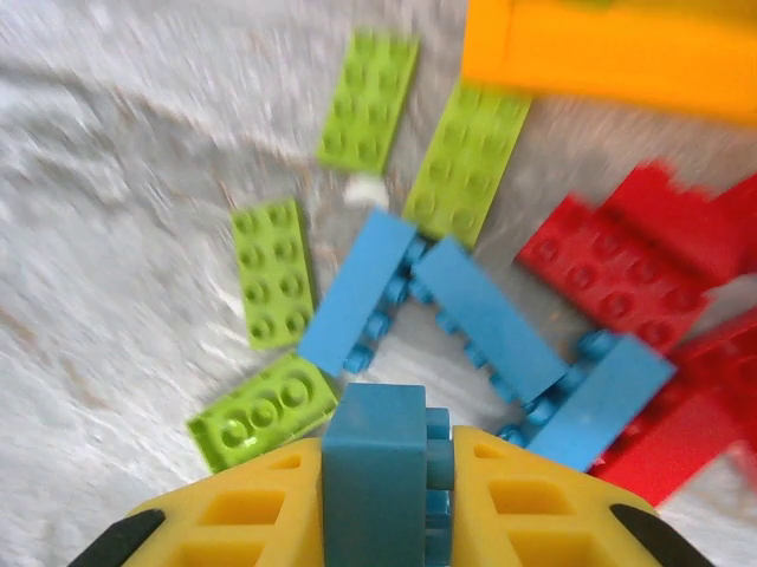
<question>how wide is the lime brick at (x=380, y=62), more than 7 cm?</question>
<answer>No.</answer>
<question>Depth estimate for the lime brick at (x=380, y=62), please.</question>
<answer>20.4 cm.</answer>
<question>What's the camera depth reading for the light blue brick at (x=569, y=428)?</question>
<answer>15.6 cm.</answer>
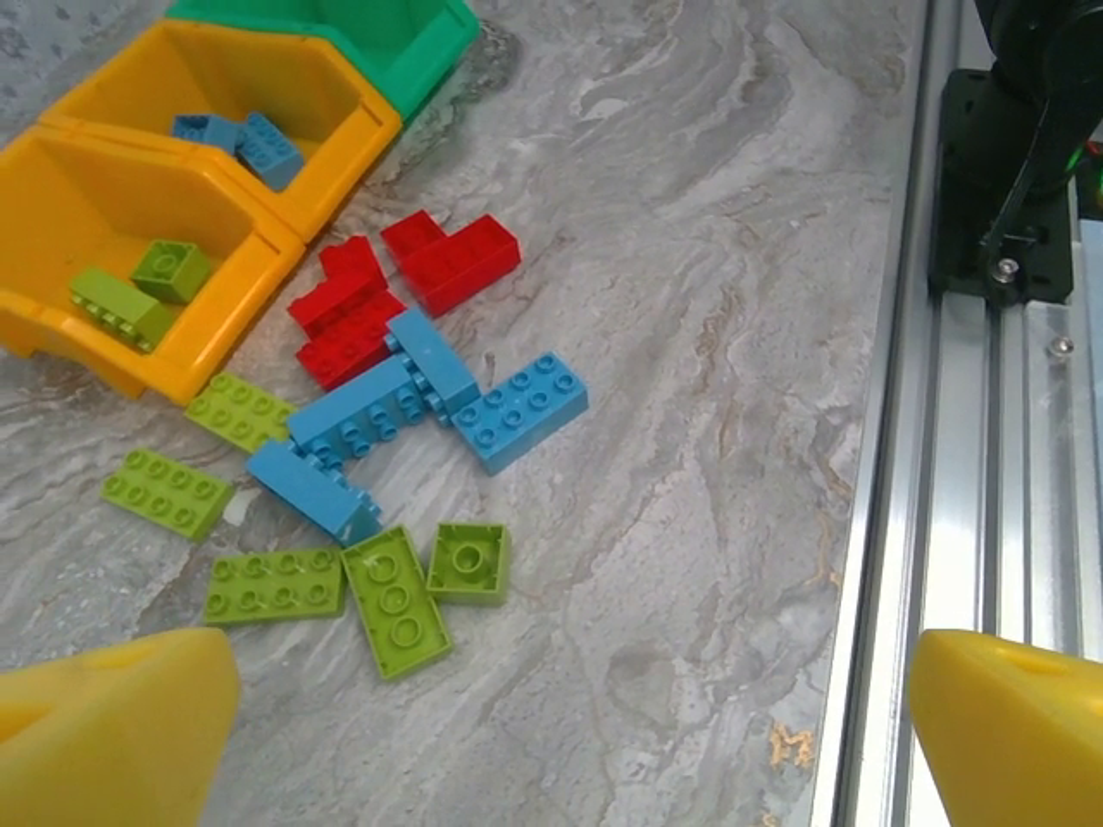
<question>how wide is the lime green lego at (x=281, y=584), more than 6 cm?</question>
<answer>No.</answer>
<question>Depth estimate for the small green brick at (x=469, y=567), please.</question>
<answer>30.8 cm.</answer>
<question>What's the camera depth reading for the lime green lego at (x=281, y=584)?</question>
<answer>31.1 cm.</answer>
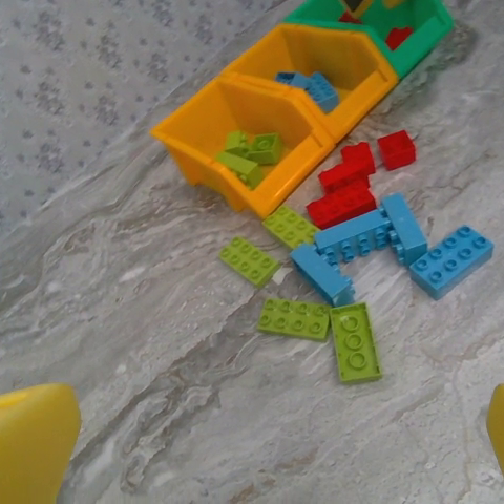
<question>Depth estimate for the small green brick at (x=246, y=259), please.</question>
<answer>41.7 cm.</answer>
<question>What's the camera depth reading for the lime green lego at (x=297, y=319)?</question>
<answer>35.5 cm.</answer>
